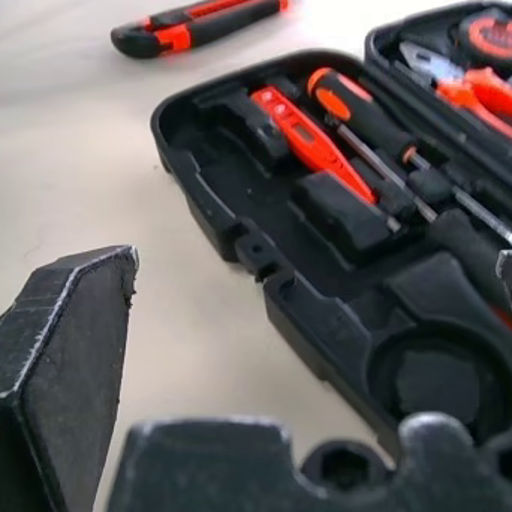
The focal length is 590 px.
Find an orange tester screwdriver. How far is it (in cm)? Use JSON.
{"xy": [309, 144], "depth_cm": 31.5}
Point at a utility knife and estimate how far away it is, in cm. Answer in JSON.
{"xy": [205, 20], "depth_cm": 40.2}
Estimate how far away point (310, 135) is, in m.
0.320
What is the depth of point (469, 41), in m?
0.384
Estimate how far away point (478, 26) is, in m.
0.396
